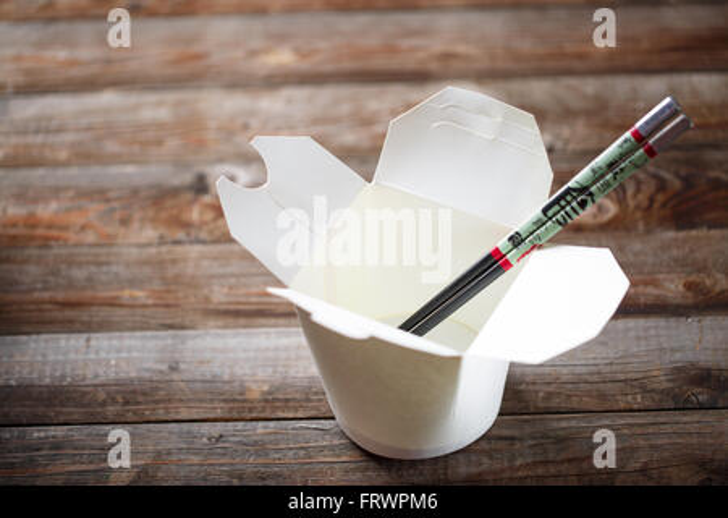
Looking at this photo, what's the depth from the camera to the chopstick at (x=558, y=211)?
43.6cm
